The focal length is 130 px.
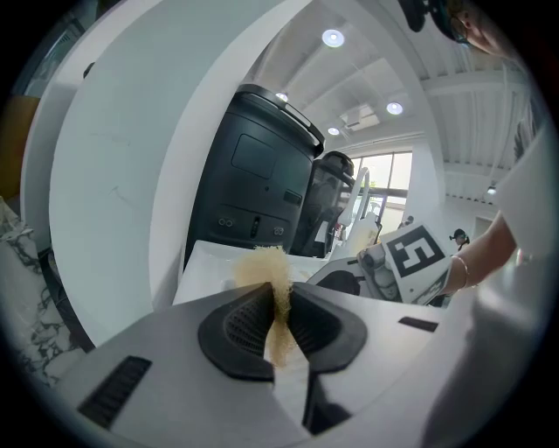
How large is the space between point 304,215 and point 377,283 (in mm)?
773

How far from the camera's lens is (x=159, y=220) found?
13.1 cm

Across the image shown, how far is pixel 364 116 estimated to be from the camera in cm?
357.7

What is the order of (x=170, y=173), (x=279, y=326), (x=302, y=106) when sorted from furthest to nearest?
1. (x=302, y=106)
2. (x=170, y=173)
3. (x=279, y=326)

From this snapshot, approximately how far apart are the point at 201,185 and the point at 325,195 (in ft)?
2.425

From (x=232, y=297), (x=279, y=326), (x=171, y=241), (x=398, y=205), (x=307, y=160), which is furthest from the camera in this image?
(x=398, y=205)

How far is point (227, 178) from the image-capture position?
40.9 centimetres

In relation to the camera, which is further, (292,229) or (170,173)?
(292,229)

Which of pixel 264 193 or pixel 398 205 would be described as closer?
pixel 264 193

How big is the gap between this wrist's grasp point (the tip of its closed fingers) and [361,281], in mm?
112

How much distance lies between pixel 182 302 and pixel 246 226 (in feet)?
1.167

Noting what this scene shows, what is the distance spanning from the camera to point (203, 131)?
0.195 metres

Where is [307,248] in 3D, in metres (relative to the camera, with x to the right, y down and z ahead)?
(0.210, 0.203, 0.913)

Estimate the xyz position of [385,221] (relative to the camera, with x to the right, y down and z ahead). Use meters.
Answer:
(3.778, 0.076, 3.839)

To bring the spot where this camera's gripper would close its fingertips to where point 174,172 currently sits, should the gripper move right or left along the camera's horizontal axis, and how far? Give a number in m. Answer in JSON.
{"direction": "left", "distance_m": 0.143}

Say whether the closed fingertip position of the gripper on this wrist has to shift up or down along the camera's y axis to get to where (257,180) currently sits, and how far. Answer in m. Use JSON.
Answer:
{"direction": "up", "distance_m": 0.194}

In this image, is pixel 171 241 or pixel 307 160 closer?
pixel 171 241

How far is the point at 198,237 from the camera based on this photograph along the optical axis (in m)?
0.406

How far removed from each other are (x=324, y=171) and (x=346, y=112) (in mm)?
5375

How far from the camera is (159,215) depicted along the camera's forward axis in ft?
0.421

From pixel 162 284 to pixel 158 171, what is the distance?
18.2 cm

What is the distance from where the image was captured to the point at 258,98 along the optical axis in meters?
0.355

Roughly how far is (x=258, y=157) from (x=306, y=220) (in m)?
0.580

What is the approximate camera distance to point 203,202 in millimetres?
393

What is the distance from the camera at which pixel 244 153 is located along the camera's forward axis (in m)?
0.416

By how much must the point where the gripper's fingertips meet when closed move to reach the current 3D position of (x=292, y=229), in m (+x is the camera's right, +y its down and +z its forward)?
(0.064, -0.005, 0.527)

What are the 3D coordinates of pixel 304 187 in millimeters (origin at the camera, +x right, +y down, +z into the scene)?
(132, -157, 628)
